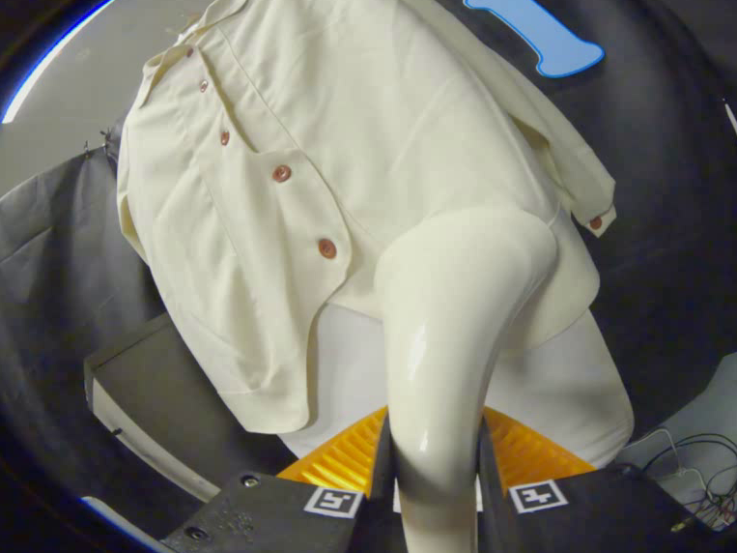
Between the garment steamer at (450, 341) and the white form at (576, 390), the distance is 123 mm.
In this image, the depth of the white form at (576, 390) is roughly 159 mm.
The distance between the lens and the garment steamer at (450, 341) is 113 mm.
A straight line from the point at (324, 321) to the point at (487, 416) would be 148 mm long.
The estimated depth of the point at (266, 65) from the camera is 210 mm.
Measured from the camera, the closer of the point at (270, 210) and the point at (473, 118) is the point at (473, 118).
